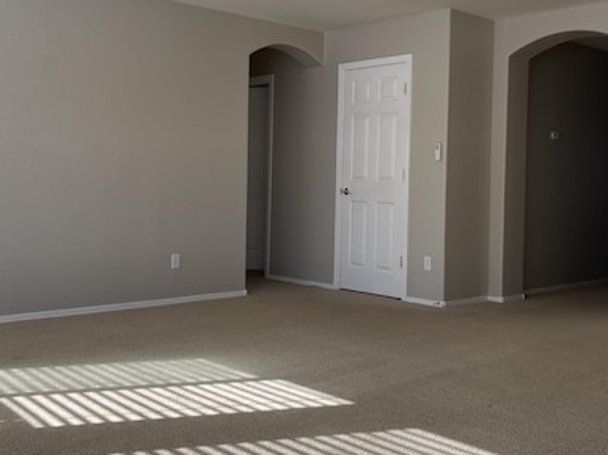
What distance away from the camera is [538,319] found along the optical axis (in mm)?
5915

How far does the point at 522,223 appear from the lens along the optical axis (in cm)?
690

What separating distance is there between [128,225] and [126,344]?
4.86 feet

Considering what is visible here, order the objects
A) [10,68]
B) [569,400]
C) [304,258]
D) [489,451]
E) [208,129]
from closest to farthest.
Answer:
1. [489,451]
2. [569,400]
3. [10,68]
4. [208,129]
5. [304,258]

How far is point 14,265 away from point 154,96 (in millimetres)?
1721

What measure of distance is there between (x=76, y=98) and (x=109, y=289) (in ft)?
4.93

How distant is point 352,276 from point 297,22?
8.03ft

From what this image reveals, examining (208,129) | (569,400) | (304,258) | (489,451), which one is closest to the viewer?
(489,451)

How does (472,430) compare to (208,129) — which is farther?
(208,129)

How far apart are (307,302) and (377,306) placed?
2.01ft

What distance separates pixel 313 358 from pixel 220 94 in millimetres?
2959

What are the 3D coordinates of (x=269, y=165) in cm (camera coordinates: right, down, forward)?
(-37, -66, 805)

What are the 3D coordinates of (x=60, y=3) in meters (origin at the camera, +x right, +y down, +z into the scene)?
(-1.80, -1.66, 5.57)

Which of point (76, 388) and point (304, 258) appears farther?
point (304, 258)

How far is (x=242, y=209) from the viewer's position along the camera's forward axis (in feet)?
22.4

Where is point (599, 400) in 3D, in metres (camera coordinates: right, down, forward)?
(1.45, 0.85, 3.70)

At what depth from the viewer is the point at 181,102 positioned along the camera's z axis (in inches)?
249

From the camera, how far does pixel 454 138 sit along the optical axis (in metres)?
6.44

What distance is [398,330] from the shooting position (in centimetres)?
539

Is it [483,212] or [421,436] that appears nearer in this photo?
[421,436]

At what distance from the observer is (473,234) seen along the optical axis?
667 cm

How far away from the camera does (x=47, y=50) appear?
218 inches

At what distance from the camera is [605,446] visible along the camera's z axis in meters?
3.06
